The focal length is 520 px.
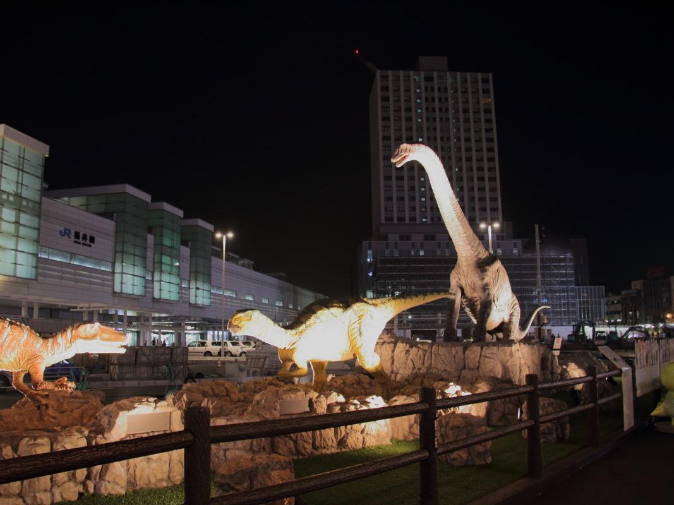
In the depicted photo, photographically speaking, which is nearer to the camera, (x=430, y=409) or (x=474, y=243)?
(x=430, y=409)

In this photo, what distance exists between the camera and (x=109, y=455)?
1.67 meters

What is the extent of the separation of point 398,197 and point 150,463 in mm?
65774

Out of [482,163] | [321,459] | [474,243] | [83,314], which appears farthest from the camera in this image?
[482,163]

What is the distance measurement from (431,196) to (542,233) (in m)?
42.1

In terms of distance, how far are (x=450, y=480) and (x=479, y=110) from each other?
245 ft

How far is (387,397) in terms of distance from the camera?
6.86 m

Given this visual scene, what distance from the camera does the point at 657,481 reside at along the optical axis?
14.1ft

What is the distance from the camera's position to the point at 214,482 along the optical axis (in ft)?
13.1

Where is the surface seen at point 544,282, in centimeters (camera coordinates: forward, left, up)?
(5571, -2220, -322)

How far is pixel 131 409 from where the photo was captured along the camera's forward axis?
4259 mm

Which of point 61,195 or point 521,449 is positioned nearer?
point 521,449

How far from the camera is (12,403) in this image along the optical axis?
9874mm

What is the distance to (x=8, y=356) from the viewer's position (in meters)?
4.42

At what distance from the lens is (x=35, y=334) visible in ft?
15.5

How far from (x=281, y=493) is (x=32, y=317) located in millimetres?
27260

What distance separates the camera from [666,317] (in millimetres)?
66966

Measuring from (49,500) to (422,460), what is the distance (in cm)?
262

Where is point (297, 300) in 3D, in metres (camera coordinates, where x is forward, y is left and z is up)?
(63.38, 4.78, -5.83)

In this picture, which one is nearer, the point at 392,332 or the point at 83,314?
the point at 392,332

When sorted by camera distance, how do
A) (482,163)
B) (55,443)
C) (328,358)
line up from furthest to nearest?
1. (482,163)
2. (328,358)
3. (55,443)

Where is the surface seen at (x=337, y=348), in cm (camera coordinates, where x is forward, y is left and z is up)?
(659, 0, -122)

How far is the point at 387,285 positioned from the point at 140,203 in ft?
97.8
